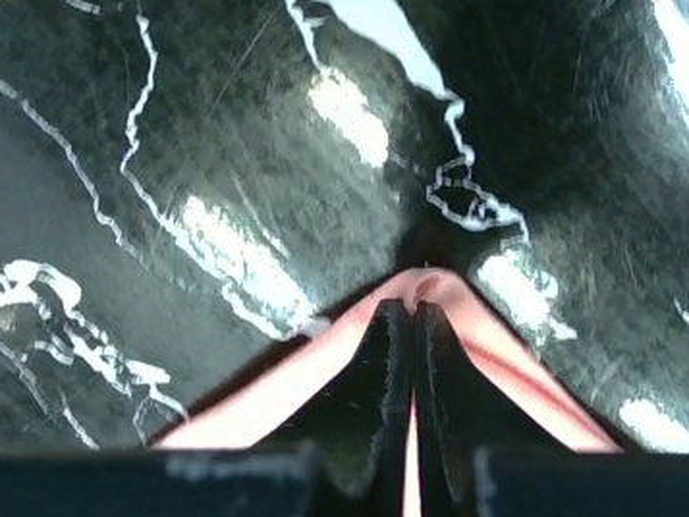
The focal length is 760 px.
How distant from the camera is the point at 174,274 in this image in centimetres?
16.5

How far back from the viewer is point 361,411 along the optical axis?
0.304 feet

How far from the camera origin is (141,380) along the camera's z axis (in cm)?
18.8

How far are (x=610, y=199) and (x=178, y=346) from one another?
10.2 cm

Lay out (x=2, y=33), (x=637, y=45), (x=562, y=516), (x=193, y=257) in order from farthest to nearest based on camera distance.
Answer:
1. (x=193, y=257)
2. (x=2, y=33)
3. (x=637, y=45)
4. (x=562, y=516)

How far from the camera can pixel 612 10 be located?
0.364 ft

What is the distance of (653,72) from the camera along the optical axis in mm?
115

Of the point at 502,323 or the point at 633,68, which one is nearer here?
the point at 633,68

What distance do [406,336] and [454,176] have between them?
0.102ft

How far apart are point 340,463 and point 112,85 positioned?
0.09 meters

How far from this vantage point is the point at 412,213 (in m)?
0.14

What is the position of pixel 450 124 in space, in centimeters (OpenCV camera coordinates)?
(1.8, -2.3, 12.9)

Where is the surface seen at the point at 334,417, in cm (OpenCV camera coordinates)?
(-0.1, 1.9, 9.1)

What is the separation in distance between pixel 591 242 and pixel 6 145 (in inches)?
4.51

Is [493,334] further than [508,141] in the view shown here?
Yes

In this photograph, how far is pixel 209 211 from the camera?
0.500 feet

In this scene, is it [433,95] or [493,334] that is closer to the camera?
[433,95]

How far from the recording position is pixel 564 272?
142 mm

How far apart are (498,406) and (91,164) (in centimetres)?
9.7

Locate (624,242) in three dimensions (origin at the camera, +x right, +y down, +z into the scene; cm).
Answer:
(5.2, -0.3, 13.5)

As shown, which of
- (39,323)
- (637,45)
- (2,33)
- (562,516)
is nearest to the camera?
(562,516)

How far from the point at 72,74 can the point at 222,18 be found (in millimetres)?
32

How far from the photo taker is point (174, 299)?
169 mm
